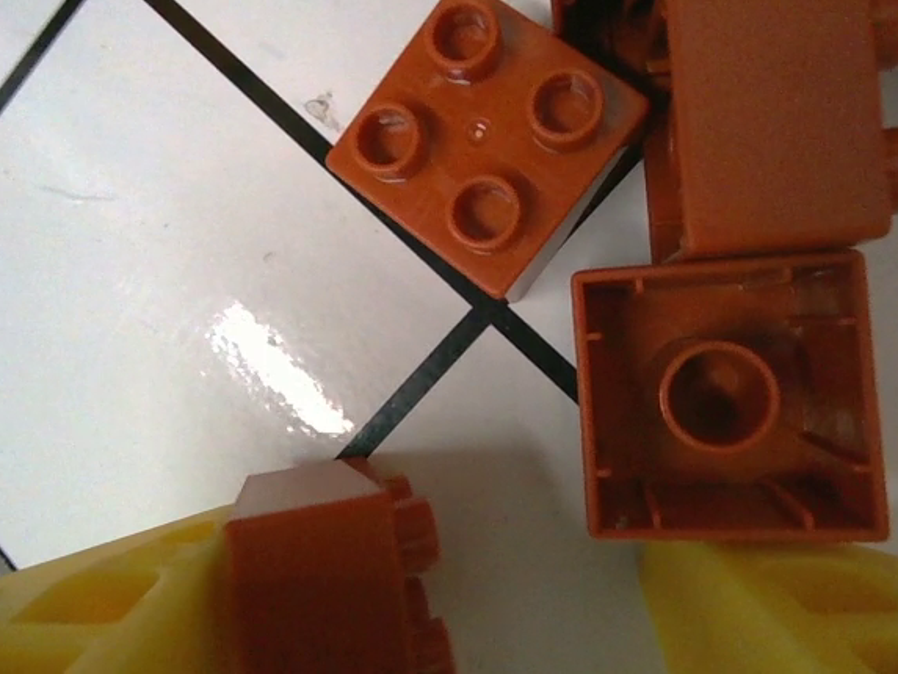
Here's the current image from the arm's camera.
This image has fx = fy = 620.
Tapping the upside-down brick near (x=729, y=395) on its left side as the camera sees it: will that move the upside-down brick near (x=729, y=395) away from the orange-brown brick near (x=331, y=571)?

yes

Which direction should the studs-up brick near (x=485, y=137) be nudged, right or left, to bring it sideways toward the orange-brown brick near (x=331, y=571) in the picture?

left

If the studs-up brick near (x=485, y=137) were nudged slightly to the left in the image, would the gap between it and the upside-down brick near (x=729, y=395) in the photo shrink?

no

